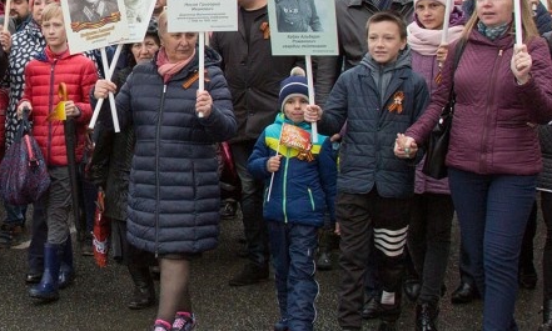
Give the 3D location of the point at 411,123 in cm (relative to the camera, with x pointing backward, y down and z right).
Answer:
(-558, -23, 73)

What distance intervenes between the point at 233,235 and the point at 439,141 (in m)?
3.62

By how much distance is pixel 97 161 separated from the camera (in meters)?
6.54

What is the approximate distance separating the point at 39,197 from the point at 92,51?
1414 millimetres

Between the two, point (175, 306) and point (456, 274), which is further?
point (456, 274)

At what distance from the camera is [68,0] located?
251 inches

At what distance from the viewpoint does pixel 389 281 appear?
225 inches

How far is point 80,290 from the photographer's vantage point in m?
7.18

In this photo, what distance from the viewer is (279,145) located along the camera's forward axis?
5.90m

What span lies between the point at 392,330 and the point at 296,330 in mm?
523

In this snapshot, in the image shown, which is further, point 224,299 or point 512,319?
point 224,299

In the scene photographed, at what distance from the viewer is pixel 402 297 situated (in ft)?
21.2

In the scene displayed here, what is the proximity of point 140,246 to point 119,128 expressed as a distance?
2.50 ft

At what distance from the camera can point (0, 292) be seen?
710cm

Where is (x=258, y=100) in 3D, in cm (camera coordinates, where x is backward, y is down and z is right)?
(-728, -45, -12)

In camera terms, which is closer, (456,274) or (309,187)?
(309,187)

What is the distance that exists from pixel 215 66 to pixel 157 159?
685 millimetres

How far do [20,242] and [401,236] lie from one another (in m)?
4.01

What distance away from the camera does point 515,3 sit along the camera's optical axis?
5.03 metres

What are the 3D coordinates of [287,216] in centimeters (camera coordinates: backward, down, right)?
(-584, 28, 7)

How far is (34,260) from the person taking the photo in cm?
729
